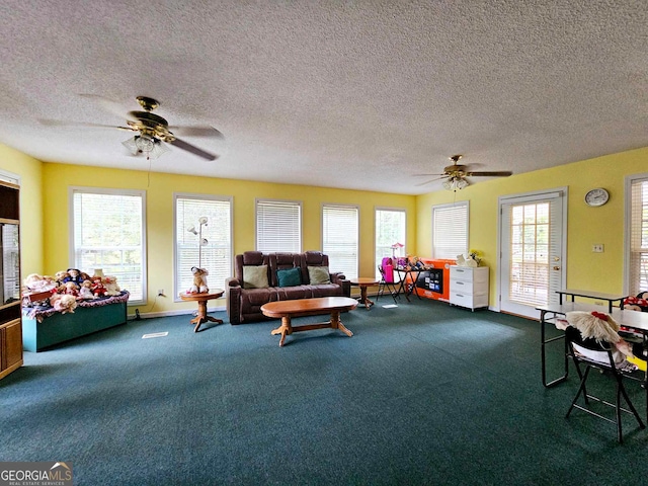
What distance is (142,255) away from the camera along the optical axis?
4781mm

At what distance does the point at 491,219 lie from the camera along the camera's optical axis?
5375 mm

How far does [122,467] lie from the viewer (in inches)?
64.2

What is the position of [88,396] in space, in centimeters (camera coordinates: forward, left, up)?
(238, 203, -133)

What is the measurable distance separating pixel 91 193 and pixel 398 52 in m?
5.07

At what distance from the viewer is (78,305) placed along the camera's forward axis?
147 inches

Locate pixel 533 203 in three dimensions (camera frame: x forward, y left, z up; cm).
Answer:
(469, -355, 68)

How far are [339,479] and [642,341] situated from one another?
2948 mm

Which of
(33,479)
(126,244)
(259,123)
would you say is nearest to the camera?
(33,479)

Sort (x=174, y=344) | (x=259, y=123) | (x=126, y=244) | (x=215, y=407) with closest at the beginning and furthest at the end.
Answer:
(x=215, y=407)
(x=259, y=123)
(x=174, y=344)
(x=126, y=244)

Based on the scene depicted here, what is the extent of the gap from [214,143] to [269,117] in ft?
3.62

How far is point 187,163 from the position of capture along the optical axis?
170 inches

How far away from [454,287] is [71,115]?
20.6 feet

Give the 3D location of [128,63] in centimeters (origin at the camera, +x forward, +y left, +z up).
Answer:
(186, 132, 121)

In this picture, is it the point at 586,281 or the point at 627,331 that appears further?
the point at 586,281

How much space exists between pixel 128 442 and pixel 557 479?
2625 mm

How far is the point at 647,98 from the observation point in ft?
7.45

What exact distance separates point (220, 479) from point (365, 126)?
307cm

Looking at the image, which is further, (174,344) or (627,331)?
(174,344)

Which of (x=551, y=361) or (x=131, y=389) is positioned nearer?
(x=131, y=389)

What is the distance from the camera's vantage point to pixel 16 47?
1.70 m

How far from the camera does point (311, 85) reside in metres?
2.14

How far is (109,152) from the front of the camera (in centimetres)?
378
